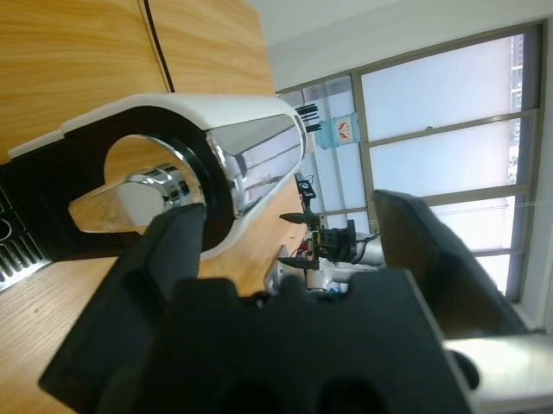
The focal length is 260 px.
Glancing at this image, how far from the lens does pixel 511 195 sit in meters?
2.147

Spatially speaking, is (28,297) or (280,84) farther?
(280,84)

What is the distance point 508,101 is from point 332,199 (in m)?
1.548

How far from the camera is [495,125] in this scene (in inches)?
78.97

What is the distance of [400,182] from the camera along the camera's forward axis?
7.659 ft

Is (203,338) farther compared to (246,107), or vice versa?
(246,107)

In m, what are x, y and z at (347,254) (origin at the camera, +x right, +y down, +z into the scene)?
(0.119, 0.057, 0.467)

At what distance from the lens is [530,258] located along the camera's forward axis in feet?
7.270

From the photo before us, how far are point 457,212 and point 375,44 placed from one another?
1581 mm

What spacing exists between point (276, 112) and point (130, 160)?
0.429ft

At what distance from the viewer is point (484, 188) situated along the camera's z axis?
2.192m

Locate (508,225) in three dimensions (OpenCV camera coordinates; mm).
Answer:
(2007, 17, 2251)

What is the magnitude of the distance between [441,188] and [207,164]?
8.548 ft

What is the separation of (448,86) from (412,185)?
81.0cm

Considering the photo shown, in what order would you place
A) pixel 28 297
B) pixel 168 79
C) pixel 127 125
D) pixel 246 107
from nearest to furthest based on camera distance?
pixel 127 125
pixel 246 107
pixel 28 297
pixel 168 79

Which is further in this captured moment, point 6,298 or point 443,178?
point 443,178

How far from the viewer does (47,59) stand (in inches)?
9.61

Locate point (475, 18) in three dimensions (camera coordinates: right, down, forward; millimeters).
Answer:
(1335, -1417, 1708)

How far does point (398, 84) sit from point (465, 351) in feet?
8.151

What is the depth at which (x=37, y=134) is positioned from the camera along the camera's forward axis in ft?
0.761

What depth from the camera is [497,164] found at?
2.101 metres

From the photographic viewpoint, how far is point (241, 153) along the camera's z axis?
0.149 metres

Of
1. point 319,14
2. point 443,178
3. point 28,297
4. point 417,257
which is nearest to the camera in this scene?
point 417,257
